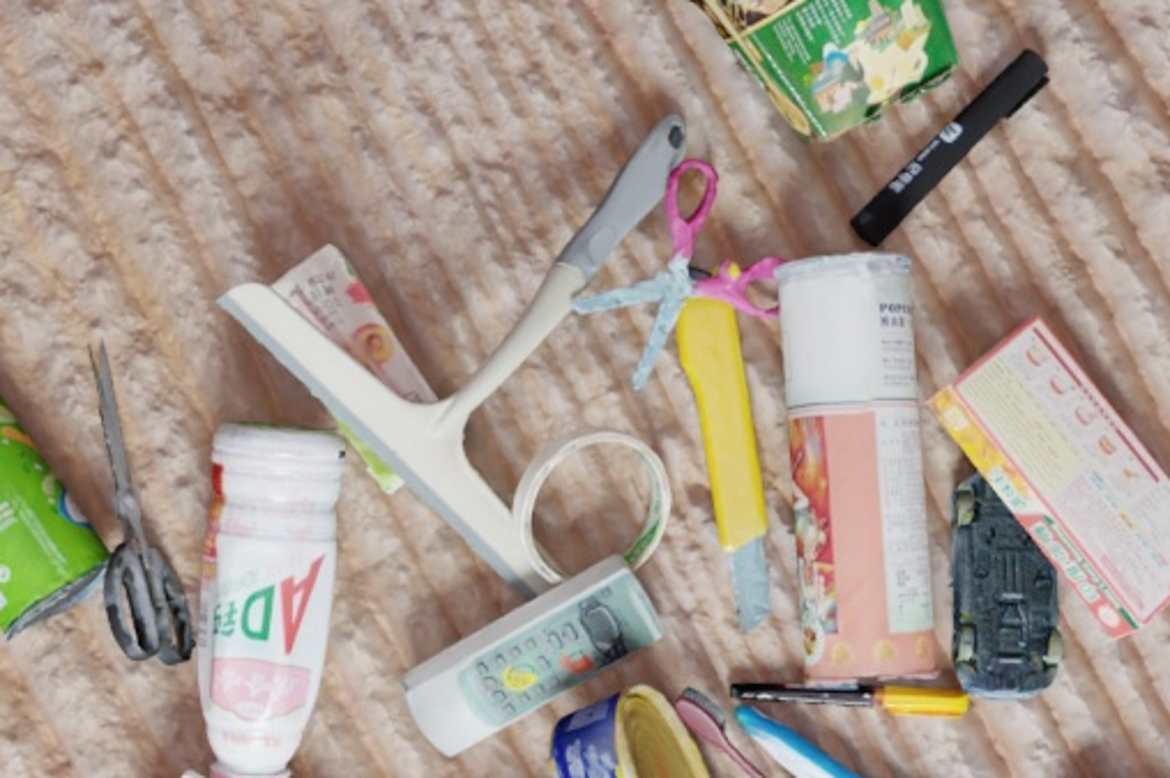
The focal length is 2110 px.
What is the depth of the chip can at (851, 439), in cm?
107.6
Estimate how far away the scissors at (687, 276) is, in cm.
108.2
